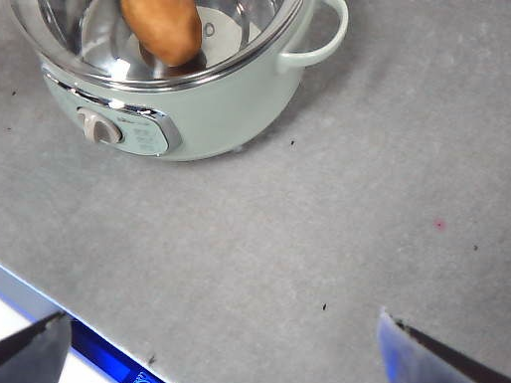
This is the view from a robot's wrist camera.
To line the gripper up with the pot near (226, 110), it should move 5 mm to the left and 37 mm up.
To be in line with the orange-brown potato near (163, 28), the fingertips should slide 57 mm to the left.
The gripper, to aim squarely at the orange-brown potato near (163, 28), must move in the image up.
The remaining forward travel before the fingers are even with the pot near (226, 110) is 258 mm.
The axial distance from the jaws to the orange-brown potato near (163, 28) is 294 mm.
